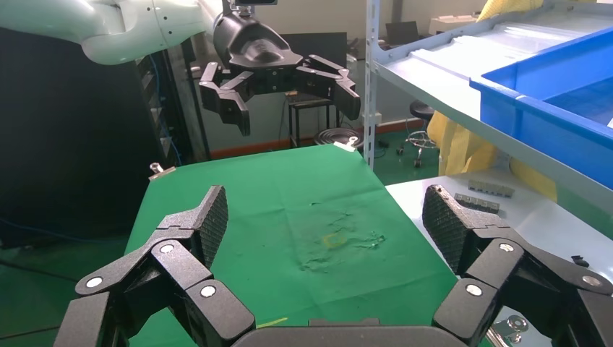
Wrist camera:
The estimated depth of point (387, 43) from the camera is 2.04 m.
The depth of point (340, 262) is 0.54 m.
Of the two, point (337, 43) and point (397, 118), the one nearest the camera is point (337, 43).
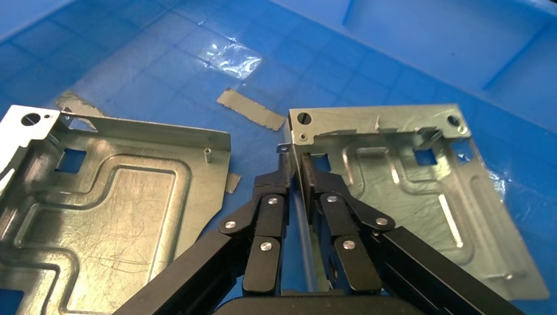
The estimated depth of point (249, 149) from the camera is 0.22 m.
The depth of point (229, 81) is 0.25 m.
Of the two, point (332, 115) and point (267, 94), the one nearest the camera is point (332, 115).
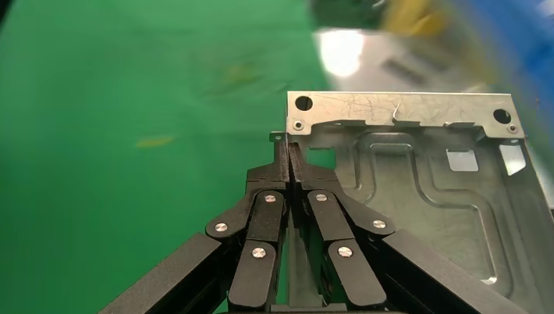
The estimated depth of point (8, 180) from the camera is 0.39 m.
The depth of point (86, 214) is 0.38 m.
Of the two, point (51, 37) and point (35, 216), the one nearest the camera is point (35, 216).
